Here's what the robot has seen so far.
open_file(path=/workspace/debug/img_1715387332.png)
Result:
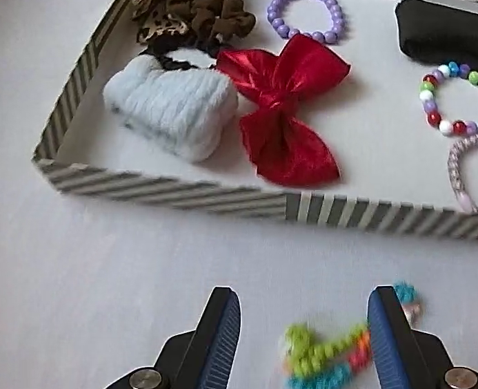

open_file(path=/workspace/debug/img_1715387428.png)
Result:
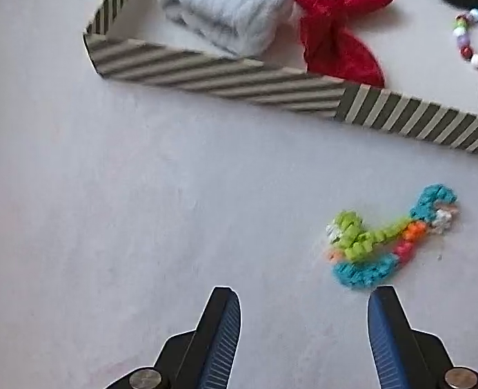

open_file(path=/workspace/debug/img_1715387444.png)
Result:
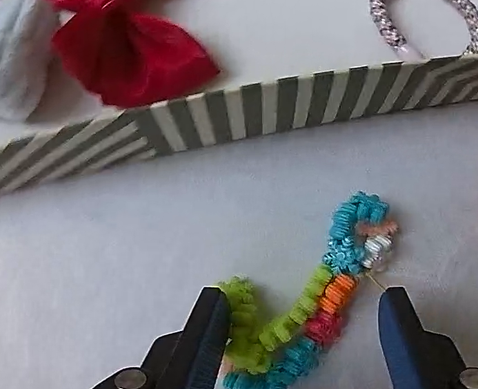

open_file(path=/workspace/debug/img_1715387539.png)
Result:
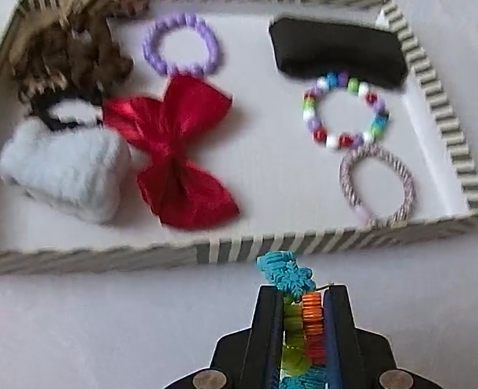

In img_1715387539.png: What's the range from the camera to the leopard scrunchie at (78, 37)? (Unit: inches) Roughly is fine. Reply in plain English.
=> The estimated depth of the leopard scrunchie at (78, 37) from the camera is 12 in.
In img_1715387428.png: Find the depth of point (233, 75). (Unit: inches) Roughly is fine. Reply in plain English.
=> Point (233, 75) appears at a camera distance of 9 in.
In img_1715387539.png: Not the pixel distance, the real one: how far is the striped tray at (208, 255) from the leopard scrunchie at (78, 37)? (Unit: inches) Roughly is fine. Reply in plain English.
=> A straight line from the striped tray at (208, 255) to the leopard scrunchie at (78, 37) would be 8 in long.
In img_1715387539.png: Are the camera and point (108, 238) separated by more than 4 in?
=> Yes
